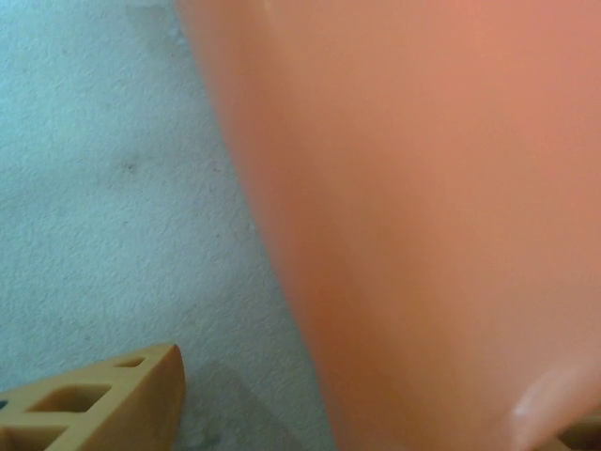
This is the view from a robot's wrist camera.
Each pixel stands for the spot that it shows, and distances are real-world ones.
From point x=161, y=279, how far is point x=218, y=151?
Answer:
That's roughly 4.1 centimetres.
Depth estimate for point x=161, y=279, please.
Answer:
I'd estimate 10.2 centimetres.
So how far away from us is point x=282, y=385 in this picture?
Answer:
Estimated at 10.1 centimetres.
